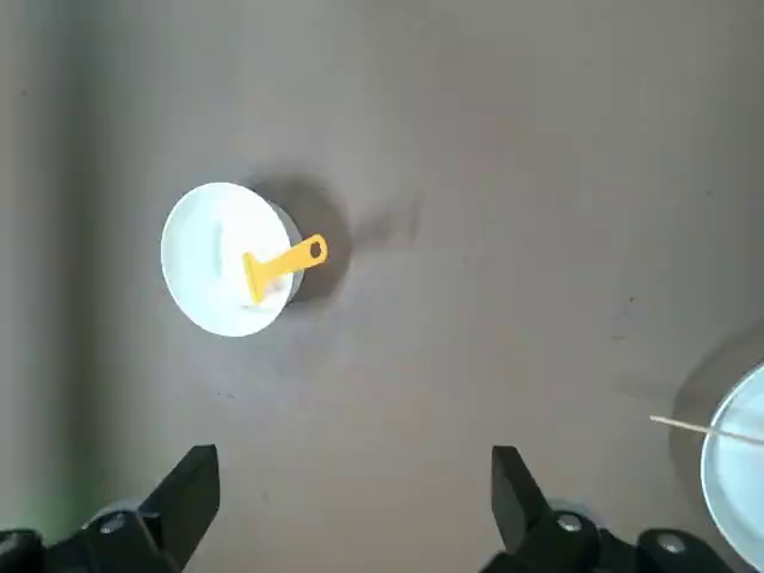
Prompt: Is the short yellow-orange oil brush at pixel (281, 265) beyond where the jaws end up after a 0.47 m advance along their pointing direction? Return JSON.
Response: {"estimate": false}

Prompt: Say the move that gets the fingers lined up with the short yellow-orange oil brush at pixel (281, 265). [meters] Return JSON. Positive means right and down.
Response: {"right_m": -0.067, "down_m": -0.050}

